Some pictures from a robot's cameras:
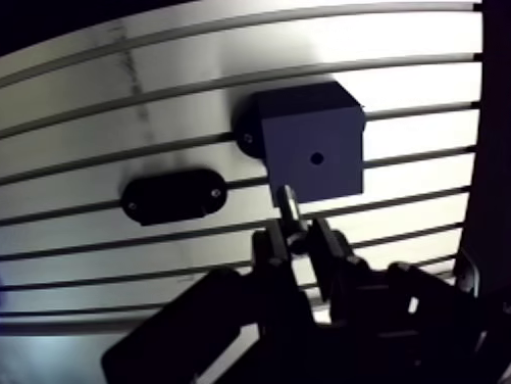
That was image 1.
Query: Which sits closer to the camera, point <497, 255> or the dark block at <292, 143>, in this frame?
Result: dark block at <292, 143>
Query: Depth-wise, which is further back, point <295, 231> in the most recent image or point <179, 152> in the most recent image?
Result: point <179, 152> in the most recent image
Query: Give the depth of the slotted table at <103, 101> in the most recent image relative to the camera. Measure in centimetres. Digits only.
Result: 32.3
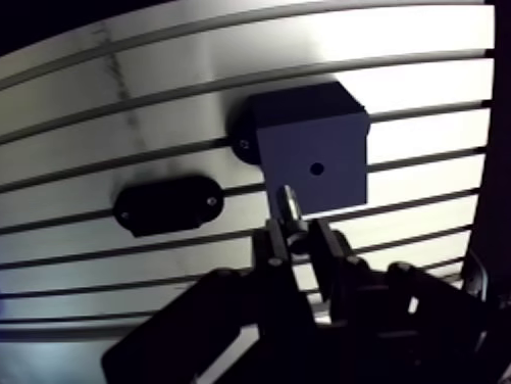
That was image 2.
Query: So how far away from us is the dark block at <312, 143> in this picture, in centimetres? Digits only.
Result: 25.8
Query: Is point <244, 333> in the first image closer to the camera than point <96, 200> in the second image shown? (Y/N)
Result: N
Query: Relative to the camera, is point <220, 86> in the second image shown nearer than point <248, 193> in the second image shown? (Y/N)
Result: Y
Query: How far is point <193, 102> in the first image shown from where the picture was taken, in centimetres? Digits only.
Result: 33.2
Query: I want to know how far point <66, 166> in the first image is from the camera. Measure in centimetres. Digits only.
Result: 35.9
